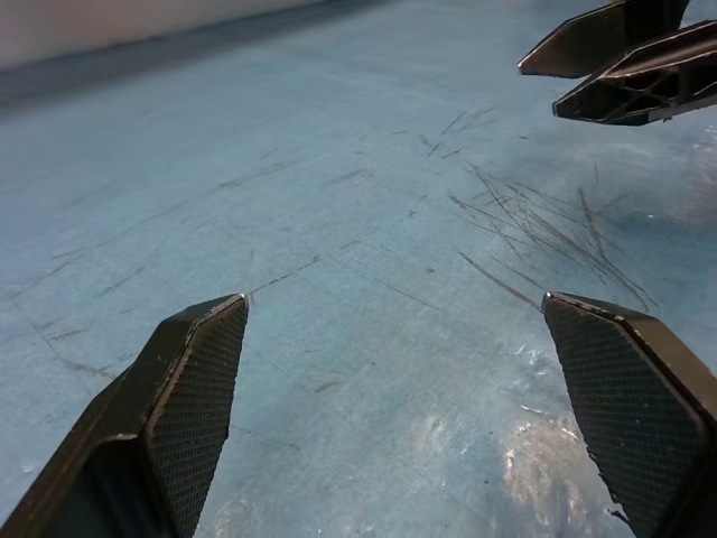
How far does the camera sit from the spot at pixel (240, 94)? 36.5 centimeters
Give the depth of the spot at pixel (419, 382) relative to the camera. 14.2 centimeters
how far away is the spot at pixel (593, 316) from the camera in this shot 8.4 centimeters
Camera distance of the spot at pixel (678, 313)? 15.8 centimeters
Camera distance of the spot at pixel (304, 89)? 37.1 centimeters
